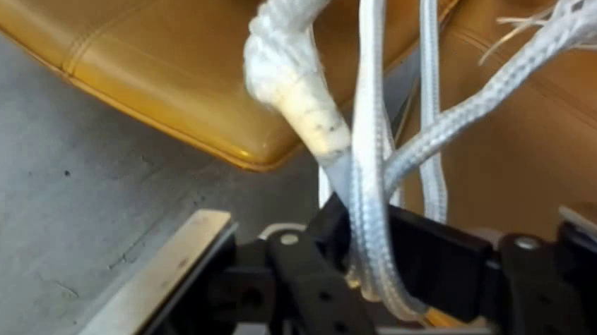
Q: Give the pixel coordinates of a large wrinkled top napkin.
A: I can't find the large wrinkled top napkin in this picture.
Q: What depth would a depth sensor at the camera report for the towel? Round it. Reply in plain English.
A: The camera can't see the towel from here.
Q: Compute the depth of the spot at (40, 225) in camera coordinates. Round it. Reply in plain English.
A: Somewhere near 19 inches.
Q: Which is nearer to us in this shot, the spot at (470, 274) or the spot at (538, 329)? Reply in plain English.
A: The closer one is the spot at (538, 329).
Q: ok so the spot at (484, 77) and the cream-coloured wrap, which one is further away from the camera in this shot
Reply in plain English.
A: the spot at (484, 77)
